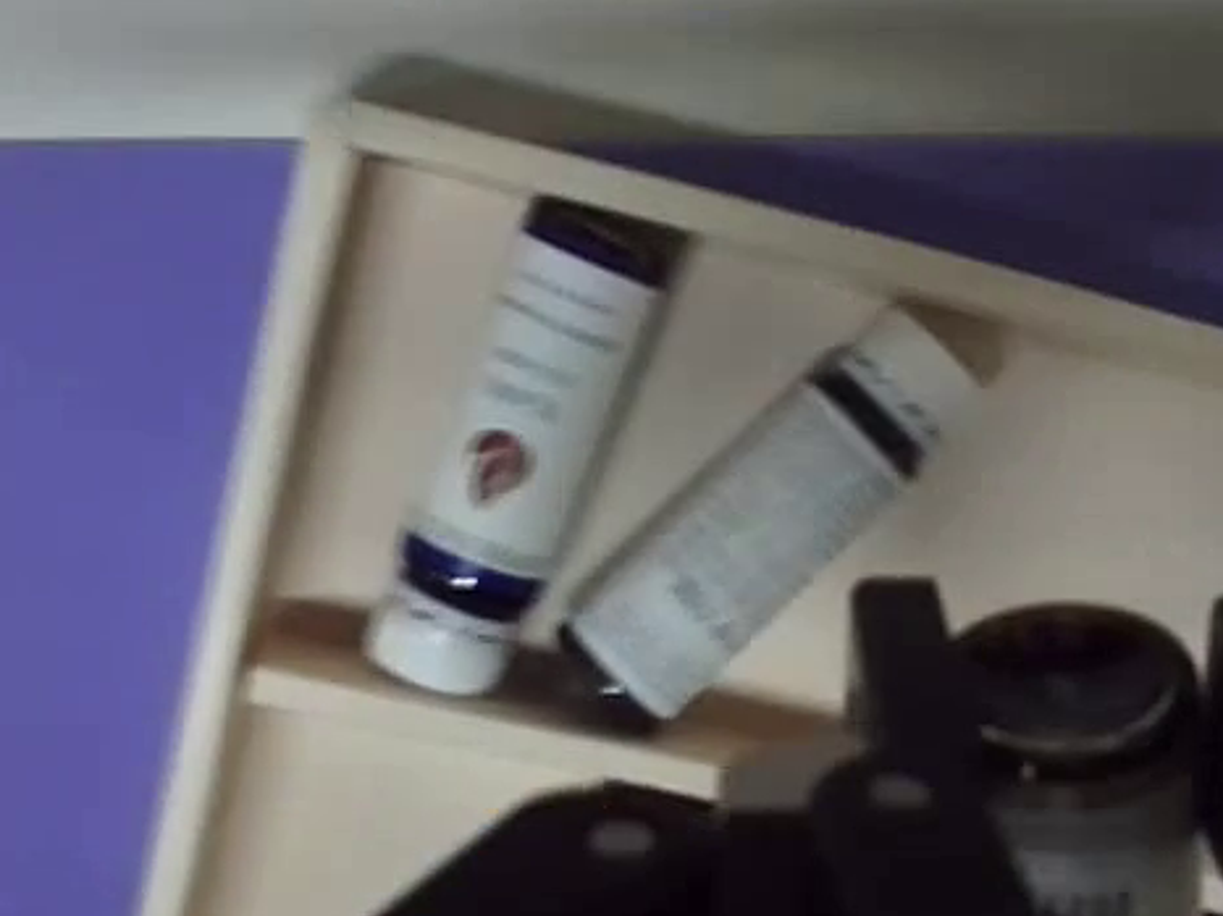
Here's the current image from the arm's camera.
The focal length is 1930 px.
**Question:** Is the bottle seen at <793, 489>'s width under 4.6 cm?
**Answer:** Yes

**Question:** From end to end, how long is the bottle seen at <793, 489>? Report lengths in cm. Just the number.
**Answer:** 9.2

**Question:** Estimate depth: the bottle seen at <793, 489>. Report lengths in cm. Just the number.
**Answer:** 30.3

